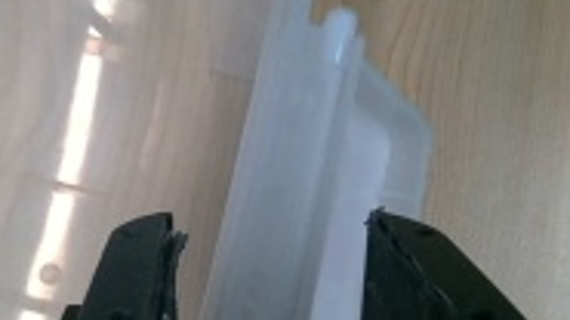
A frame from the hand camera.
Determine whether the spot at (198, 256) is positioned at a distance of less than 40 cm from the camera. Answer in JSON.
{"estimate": true}
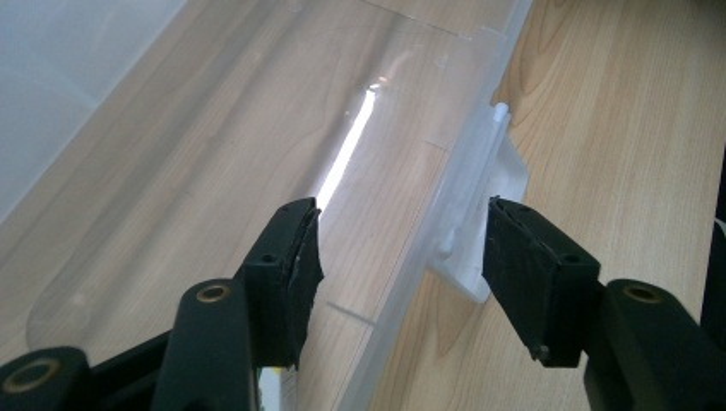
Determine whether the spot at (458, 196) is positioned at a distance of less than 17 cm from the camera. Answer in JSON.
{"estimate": true}
